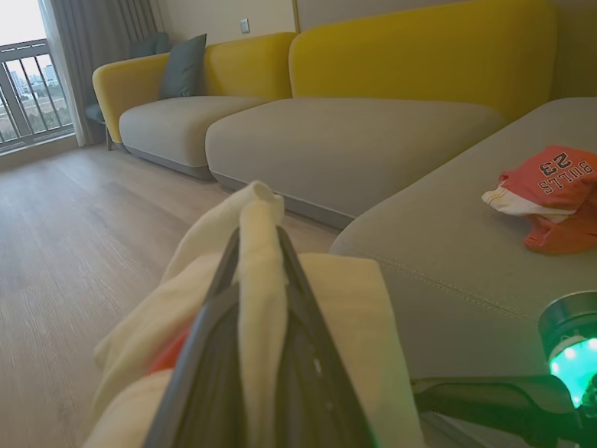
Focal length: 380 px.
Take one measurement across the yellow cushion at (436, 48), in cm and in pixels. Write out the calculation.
Physical size ~ 111.2 cm
Edge pixels: (300, 34), (553, 61)
Apparent size = sqrt((553 - 300)**2 + (61 - 34)**2) = 254 px
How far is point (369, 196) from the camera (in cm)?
109.5
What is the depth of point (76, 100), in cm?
325.8
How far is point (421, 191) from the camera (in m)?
0.681
